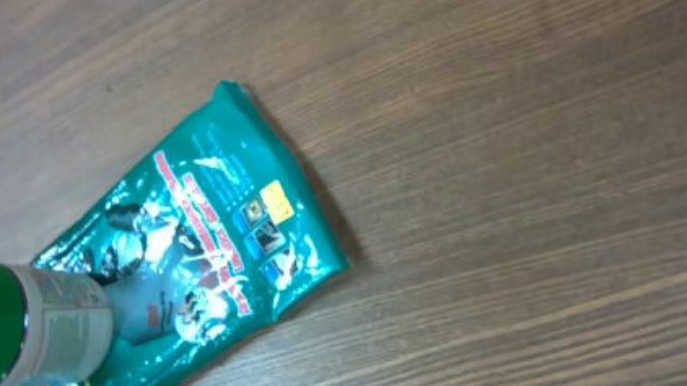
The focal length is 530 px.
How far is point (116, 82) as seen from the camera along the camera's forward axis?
37.1 centimetres

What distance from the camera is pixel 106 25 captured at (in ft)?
1.277

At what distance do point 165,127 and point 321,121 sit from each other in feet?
0.361

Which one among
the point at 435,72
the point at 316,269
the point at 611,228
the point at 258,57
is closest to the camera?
the point at 611,228

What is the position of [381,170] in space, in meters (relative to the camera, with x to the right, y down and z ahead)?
(0.020, -0.012, 0.282)

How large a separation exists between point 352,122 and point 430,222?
73 mm

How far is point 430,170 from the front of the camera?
0.892 feet

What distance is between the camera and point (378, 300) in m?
0.264

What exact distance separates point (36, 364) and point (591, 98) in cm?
30.2

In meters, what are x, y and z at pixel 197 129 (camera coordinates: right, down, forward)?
(-0.084, -0.036, 0.309)

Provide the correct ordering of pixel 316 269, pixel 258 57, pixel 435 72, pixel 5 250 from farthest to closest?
pixel 5 250
pixel 258 57
pixel 435 72
pixel 316 269

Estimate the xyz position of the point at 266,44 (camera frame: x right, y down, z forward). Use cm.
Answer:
(-4.7, -9.0, 33.1)

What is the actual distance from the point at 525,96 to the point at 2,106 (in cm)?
38.0

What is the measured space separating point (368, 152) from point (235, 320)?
0.372 ft

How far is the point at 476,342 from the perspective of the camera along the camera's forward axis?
24.2 cm

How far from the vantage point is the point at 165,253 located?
30.0 centimetres

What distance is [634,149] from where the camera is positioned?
240 mm

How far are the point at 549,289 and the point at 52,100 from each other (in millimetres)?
359

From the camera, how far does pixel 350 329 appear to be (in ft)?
0.869

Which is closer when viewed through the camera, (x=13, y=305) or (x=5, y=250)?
(x=13, y=305)

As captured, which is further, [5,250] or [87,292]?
[5,250]

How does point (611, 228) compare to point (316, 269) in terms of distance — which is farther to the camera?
point (316, 269)

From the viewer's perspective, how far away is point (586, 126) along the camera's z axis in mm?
250
